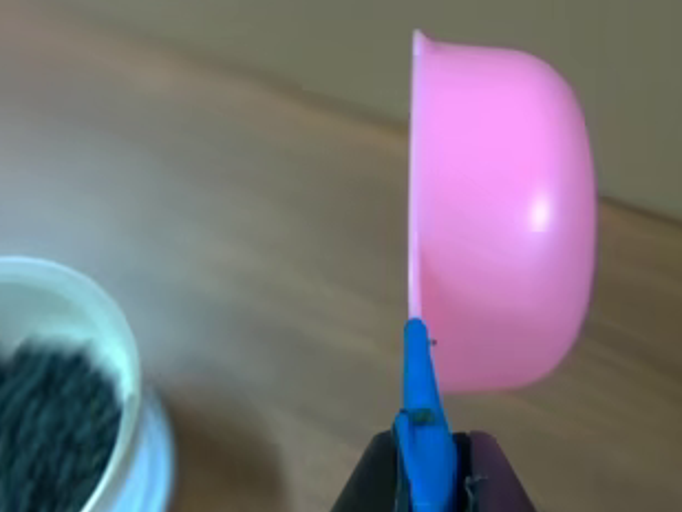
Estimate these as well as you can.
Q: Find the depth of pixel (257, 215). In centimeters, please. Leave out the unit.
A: 52.8
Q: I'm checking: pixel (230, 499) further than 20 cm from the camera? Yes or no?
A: Yes.
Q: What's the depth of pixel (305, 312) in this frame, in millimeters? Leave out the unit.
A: 490
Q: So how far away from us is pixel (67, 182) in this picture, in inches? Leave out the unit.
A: 21.8
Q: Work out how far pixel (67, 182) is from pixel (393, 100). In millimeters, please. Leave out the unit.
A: 249
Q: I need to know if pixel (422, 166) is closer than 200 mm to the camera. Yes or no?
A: Yes.
